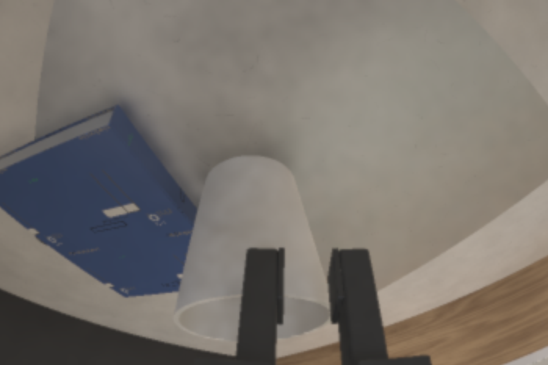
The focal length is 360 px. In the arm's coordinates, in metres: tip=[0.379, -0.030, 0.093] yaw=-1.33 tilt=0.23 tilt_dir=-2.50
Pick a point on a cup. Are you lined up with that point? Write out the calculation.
Cup: pixel (235, 224)
Where the gripper would land: (287, 115)
Gap right in the picture ≈ -0.032 m
Gap up in the picture ≈ -0.025 m
Picture right, in the arm's axes = (cos(yaw), sin(yaw)) = (cos(-1.33), sin(-1.33)) = (0.238, -0.971)
Picture up, in the arm's axes = (-sin(yaw), cos(yaw)) = (0.971, 0.238)
Move = gap right · picture right + gap up · picture up = -0.032 · (0.238, -0.971) + (-0.025) · (0.971, 0.238) = (-0.032, 0.025) m
New position = tip + move = (0.379, -0.030) + (-0.032, 0.025) = (0.347, -0.005) m
Length of the move = √((-0.032)² + 0.025²) = 0.041 m
Lined up (within 0.02 m)? 0.041 ≥ 0.02, so no
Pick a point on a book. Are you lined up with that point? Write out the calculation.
Book: pixel (99, 202)
Where the gripper would land: (287, 115)
Gap right in the picture ≈ -0.132 m
Gap up in the picture ≈ -0.052 m
Picture right, in the arm's axes = (cos(yaw), sin(yaw)) = (cos(-1.33), sin(-1.33)) = (0.238, -0.971)
Picture up, in the arm's axes = (-sin(yaw), cos(yaw)) = (0.971, 0.238)
Move = gap right · picture right + gap up · picture up = -0.132 · (0.238, -0.971) + (-0.052) · (0.971, 0.238) = (-0.082, 0.116) m
New position = tip + move = (0.379, -0.030) + (-0.082, 0.116) = (0.297, 0.086) m
Length of the move = √((-0.082)² + 0.116²) = 0.142 m
Lined up (within 0.02 m)? 0.142 ≥ 0.02, so no
